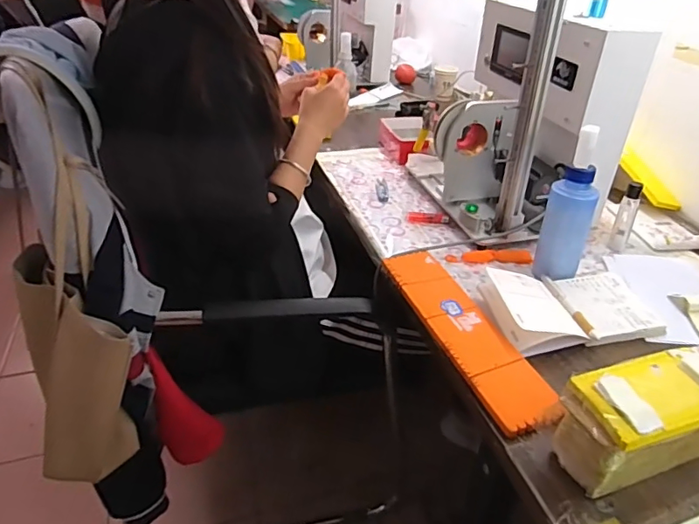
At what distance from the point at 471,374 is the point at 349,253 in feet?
1.48

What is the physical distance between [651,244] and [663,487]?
48.2cm

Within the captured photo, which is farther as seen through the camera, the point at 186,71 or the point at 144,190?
the point at 144,190

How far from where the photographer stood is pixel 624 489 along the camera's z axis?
0.46 metres

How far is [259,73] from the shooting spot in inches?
26.82

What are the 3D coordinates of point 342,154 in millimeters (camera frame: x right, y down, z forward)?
(-15, -244, 1162)

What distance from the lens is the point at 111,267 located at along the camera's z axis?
684 mm

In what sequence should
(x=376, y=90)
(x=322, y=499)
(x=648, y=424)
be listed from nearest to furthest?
(x=648, y=424), (x=322, y=499), (x=376, y=90)

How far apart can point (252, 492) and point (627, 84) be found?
108.9 centimetres

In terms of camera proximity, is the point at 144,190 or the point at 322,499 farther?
the point at 322,499

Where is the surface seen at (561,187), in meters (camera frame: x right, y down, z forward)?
(0.300, -0.106, 0.702)

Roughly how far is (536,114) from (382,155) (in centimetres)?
48.8

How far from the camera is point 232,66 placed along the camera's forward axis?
0.65 meters

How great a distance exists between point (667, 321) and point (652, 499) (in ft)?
0.97

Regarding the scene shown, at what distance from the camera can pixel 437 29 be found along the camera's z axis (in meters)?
1.72

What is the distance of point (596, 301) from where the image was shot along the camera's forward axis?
68.4 centimetres

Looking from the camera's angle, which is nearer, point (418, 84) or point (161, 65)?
point (161, 65)

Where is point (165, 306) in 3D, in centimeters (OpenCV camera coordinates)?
(-25.3, 6.2, 73.1)

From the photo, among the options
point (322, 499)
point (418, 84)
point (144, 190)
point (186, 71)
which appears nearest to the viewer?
point (186, 71)

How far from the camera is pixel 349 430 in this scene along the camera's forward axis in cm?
119.2

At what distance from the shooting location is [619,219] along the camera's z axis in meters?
0.82

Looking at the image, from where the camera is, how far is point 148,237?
0.71 metres

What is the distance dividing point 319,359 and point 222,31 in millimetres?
500
